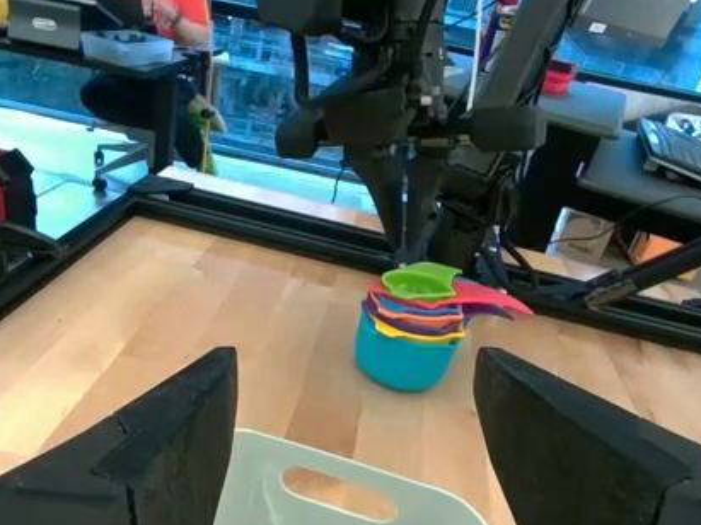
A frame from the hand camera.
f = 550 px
nearest pick (the spot at x=411, y=200, the spot at x=33, y=155) ... the spot at x=411, y=200
the spot at x=133, y=154 depth value ... 279.0 centimeters
distance between the spot at x=280, y=496 and the spot at x=283, y=464 ... 2.0 centimeters
deeper of the spot at x=283, y=464 and the spot at x=87, y=138 ... the spot at x=87, y=138
extra depth of the spot at x=662, y=11 over the spot at x=280, y=496 ... 78.3 centimeters
